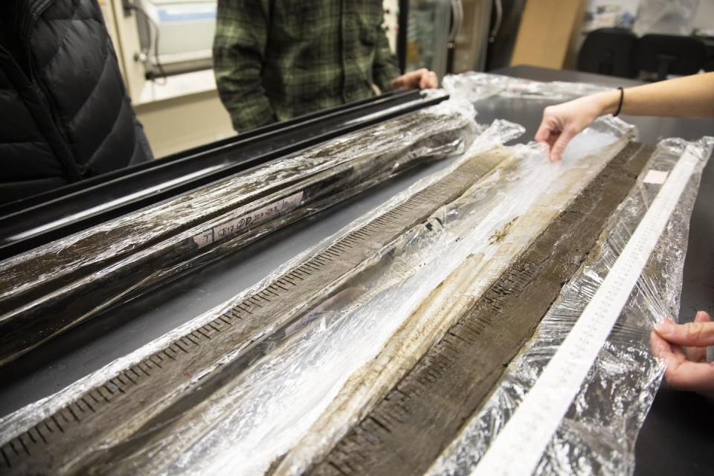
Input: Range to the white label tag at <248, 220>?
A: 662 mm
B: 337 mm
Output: A
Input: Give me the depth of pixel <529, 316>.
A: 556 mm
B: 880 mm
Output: A
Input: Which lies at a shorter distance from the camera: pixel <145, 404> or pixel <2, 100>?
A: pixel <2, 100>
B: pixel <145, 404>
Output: B
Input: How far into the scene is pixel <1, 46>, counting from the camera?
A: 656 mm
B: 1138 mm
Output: A
